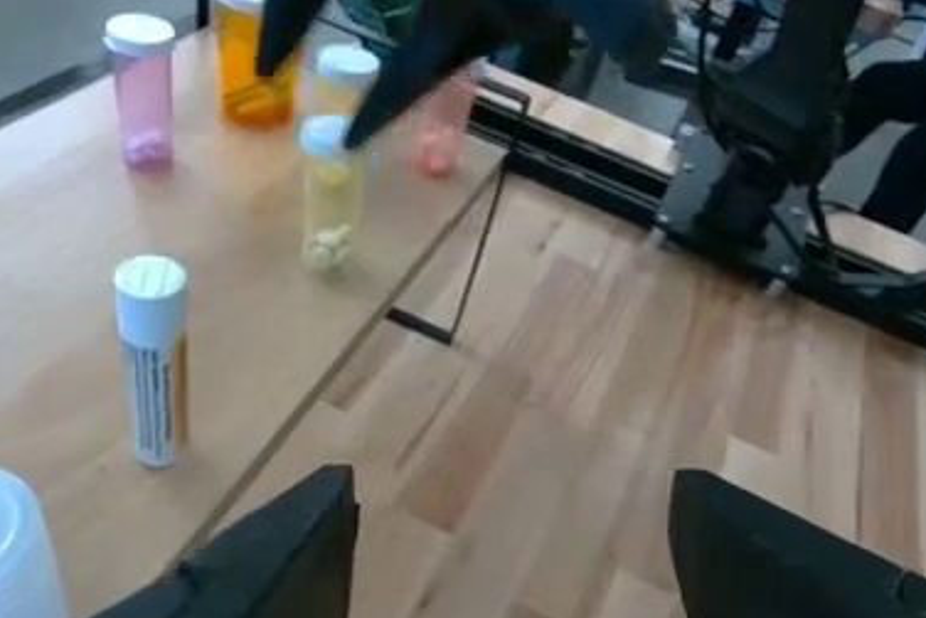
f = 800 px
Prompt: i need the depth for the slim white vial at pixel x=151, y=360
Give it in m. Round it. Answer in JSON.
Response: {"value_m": 0.22}

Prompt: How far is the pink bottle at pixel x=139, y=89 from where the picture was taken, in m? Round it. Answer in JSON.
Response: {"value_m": 0.34}

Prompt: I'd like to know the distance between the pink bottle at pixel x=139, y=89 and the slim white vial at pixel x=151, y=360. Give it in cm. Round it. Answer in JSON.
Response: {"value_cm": 18}

